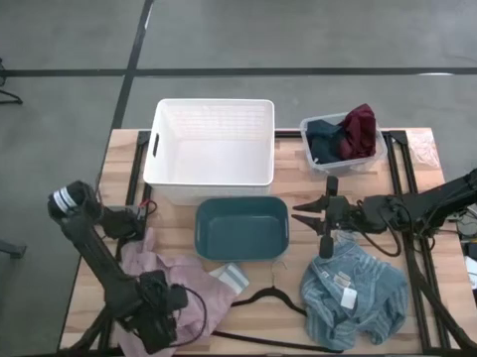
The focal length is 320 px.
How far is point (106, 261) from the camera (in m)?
0.64
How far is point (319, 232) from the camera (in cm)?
73.4
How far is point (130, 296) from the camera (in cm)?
63.9
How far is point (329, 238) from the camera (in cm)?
69.7
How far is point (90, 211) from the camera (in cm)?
66.4
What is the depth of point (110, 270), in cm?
63.8
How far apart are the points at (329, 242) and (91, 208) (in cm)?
51.4
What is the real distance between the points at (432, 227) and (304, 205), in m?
0.40
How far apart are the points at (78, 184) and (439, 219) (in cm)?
91.3
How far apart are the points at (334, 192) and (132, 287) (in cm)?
48.6
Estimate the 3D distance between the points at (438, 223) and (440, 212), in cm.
4.2
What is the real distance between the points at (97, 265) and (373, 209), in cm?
56.3
